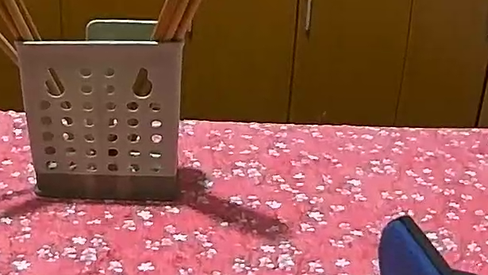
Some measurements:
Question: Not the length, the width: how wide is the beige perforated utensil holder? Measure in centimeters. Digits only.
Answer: 12.8

